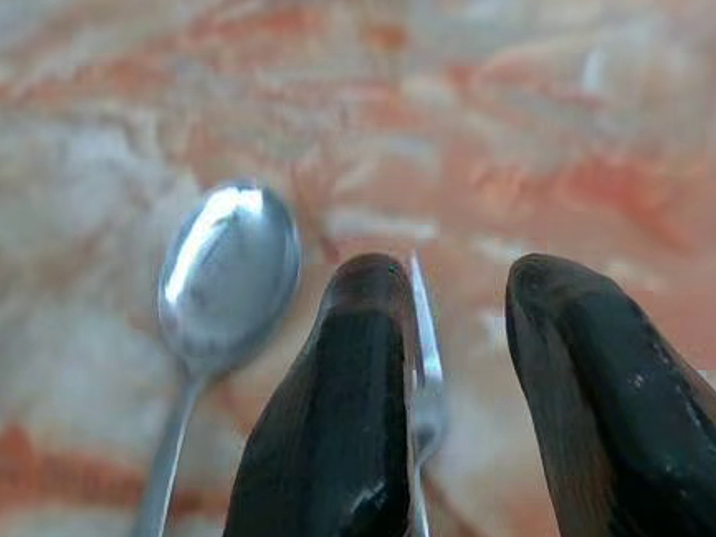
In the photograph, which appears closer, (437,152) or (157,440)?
(157,440)

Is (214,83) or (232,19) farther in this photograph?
(232,19)

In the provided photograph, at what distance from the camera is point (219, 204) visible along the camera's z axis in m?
0.194

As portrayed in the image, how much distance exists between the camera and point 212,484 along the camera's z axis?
0.162 meters

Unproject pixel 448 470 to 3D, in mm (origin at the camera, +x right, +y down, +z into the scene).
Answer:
(21, 47, 156)

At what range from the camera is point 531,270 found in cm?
9.4

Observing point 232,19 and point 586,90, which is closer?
point 586,90

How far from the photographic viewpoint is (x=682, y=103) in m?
0.235

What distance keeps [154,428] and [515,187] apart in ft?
0.426

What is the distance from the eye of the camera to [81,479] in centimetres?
16.7

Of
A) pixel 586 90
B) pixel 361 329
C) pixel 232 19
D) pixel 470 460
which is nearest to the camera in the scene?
pixel 361 329

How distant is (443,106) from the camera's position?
251 millimetres

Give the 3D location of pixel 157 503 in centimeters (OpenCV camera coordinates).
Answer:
(-4.5, 5.3, 15.7)

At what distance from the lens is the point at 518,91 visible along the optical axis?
252mm

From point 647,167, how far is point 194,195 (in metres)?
0.153

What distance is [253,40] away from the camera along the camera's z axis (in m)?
0.302

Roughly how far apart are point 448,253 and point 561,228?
0.036m

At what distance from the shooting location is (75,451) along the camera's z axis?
0.172 m

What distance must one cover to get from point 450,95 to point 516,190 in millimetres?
61

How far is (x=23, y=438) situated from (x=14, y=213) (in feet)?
0.305

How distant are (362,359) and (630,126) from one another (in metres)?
0.193

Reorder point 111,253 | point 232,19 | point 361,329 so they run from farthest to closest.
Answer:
point 232,19, point 111,253, point 361,329

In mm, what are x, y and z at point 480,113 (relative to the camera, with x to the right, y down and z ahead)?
(46, -58, 246)
